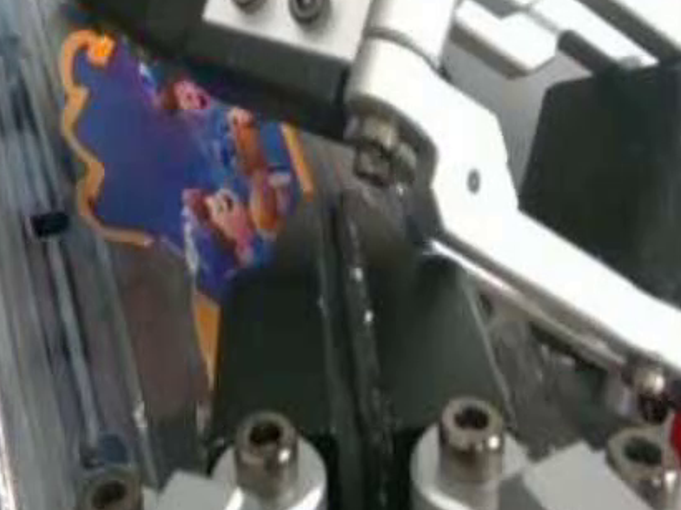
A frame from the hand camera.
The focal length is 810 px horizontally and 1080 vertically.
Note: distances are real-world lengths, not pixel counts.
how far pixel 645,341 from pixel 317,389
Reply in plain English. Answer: ~42 millimeters
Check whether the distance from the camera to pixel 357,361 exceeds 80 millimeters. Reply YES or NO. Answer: YES
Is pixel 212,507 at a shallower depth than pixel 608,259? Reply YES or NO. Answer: YES
